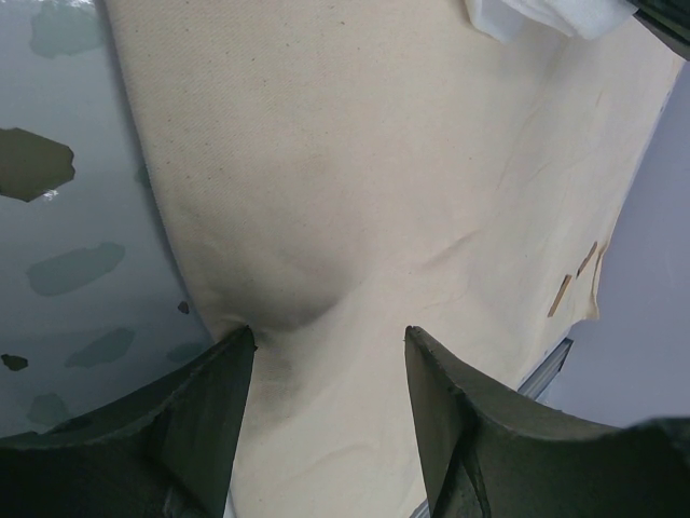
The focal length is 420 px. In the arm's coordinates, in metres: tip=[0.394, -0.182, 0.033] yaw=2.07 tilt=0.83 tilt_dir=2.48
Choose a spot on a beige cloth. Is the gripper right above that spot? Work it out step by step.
Beige cloth: pixel (372, 169)
Spot straight below the gripper: (291, 306)
Error right in the picture ~ 0.043 m
Error up in the picture ~ 0.044 m
Picture right, in the arm's axes = (cos(yaw), sin(yaw)) = (cos(2.07), sin(2.07)) = (-0.479, 0.878)
Picture up, in the arm's axes = (-sin(yaw), cos(yaw)) = (-0.878, -0.479)
Move = error right * picture right + error up * picture up = 0.043 * (-0.479, 0.878) + 0.044 * (-0.878, -0.479) = (-0.059, 0.017) m
Goal = tip + move = (0.394, -0.182) + (-0.059, 0.017) = (0.335, -0.165) m
Length of the move = sqrt((-0.059)**2 + 0.017**2) = 0.061 m
Lined up (within 0.02 m)? 0.061 >= 0.02, so no
